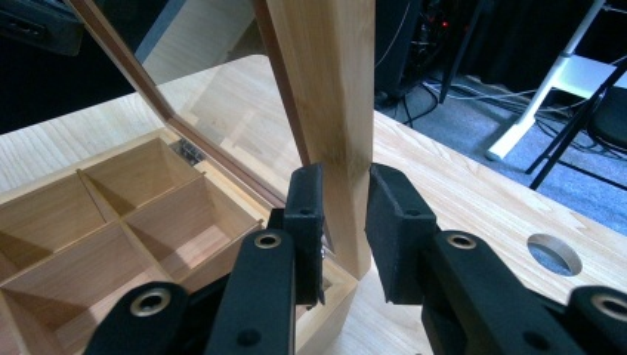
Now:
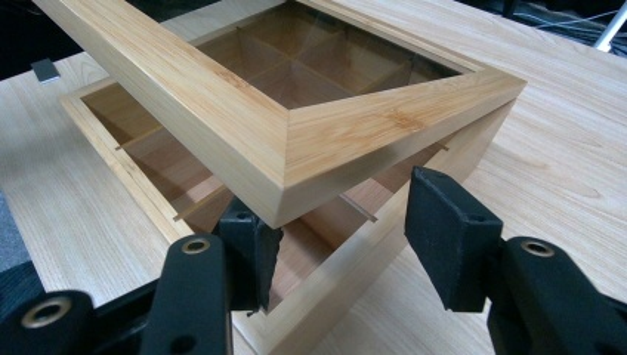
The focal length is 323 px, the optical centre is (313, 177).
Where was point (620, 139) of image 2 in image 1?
hidden
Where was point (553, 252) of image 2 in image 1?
on the gripper
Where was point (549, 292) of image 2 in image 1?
on the gripper
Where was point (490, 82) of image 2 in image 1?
hidden
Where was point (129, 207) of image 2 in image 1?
out of view
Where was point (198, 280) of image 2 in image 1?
on the gripper
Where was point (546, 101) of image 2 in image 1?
hidden
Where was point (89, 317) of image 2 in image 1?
on the gripper
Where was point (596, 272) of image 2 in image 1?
out of view
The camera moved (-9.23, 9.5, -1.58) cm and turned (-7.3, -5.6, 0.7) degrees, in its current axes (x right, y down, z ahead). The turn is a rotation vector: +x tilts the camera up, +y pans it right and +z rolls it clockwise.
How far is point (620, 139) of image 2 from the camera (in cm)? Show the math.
Same point in image 1: hidden, so can't triangulate
Estimated depth ≈ 30.1 cm
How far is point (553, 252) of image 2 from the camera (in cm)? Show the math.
Same point in image 1: it moves with the camera, so can't triangulate
Estimated depth ≈ 6.5 cm
